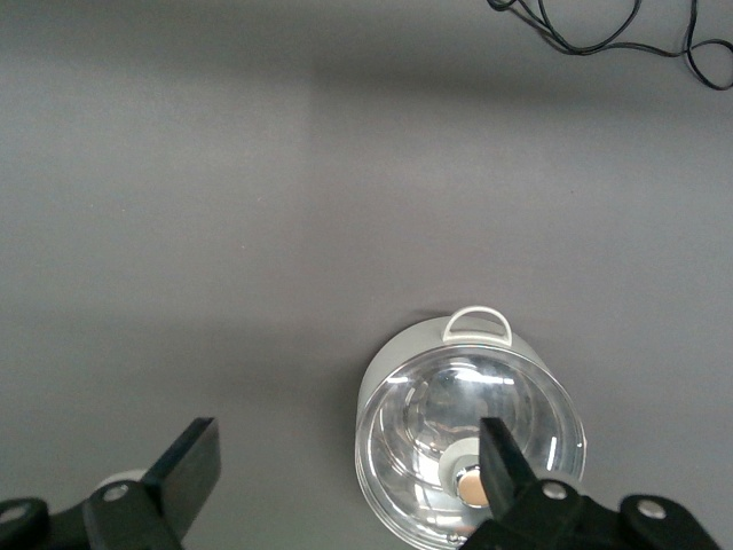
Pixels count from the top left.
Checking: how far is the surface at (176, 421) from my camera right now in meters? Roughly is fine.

0.61 m

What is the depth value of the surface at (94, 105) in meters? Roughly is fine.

0.56 m

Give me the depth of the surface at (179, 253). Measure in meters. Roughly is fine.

0.58 m

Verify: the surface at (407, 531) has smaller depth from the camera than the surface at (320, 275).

yes

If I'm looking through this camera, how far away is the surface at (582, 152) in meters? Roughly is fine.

0.55 m

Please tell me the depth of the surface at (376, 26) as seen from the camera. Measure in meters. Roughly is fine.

0.54 m

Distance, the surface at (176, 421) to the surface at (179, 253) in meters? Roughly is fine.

0.23 m

